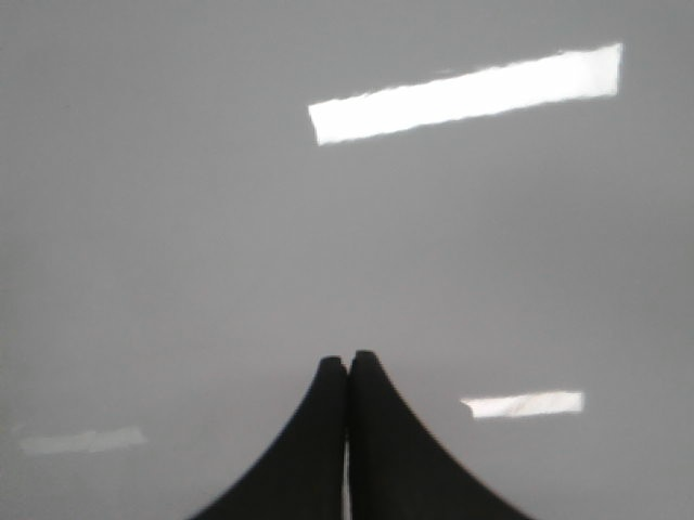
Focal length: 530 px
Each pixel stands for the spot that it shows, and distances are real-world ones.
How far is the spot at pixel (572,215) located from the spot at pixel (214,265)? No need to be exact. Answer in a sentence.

From the spot at pixel (572,215) to the spot at pixel (214,265) it is 18cm.

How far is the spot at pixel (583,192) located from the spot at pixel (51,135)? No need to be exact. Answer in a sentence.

From the spot at pixel (583,192) to the spot at pixel (51,135) it is 29cm.

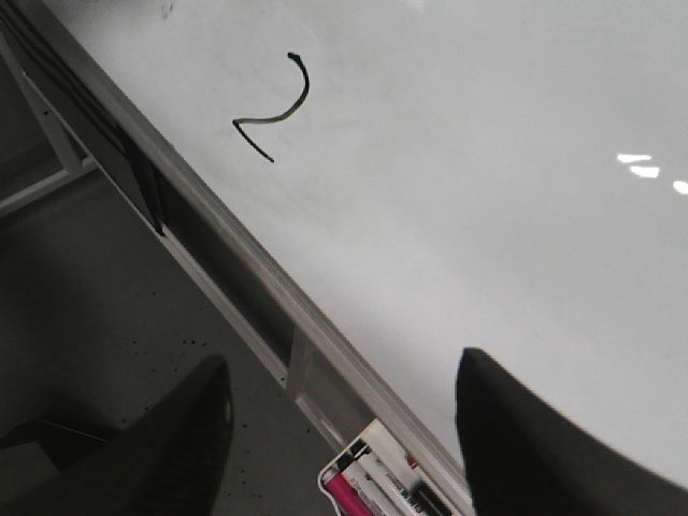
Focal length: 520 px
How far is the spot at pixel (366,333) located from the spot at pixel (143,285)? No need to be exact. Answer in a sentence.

From the spot at pixel (366,333) to the spot at pixel (143,285) it is 101cm.

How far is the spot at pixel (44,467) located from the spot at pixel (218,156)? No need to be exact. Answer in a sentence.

From the spot at pixel (44,467) to the spot at pixel (218,156) it is 73cm.

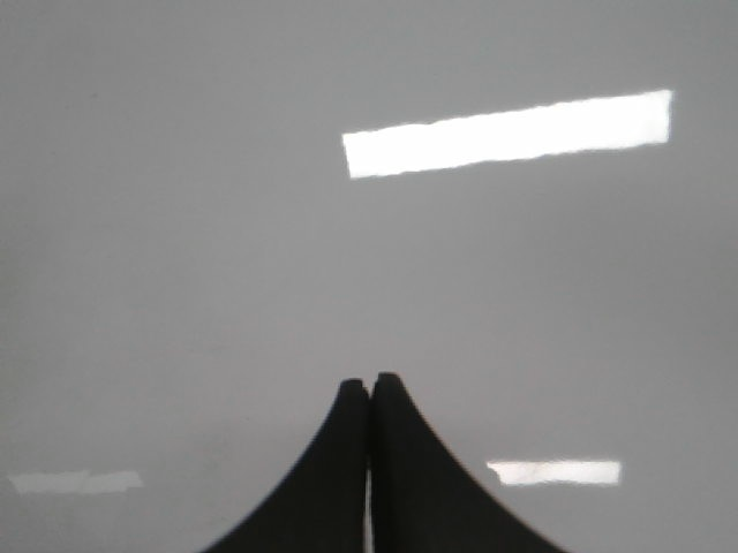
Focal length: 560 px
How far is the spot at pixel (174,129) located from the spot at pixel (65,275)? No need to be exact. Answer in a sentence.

From the spot at pixel (174,129) to the spot at pixel (65,275) it is 9cm.

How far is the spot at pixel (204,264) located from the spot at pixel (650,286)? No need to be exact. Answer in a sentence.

From the spot at pixel (204,264) to the spot at pixel (650,286) it is 20cm.

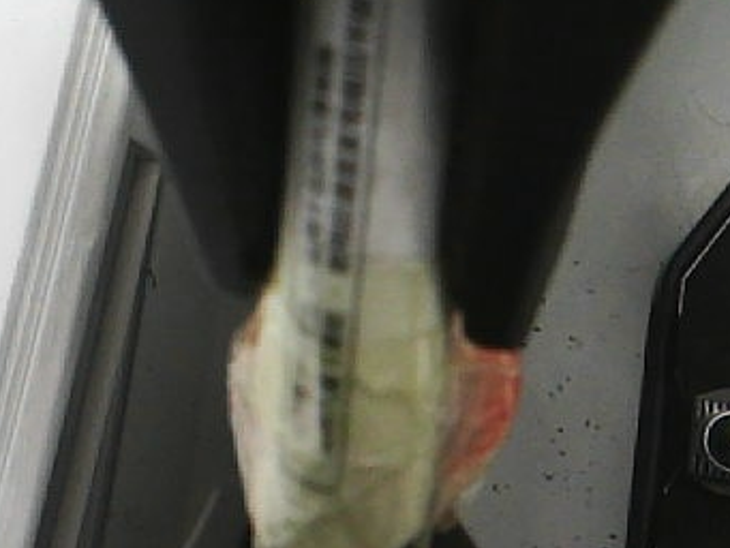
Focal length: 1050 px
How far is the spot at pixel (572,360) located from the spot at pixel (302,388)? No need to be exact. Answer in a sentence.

From the spot at pixel (572,360) to the spot at pixel (302,388) it is 100cm.

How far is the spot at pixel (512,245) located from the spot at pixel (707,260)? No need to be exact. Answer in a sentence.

From the spot at pixel (512,245) to the spot at pixel (707,260) it is 90cm.

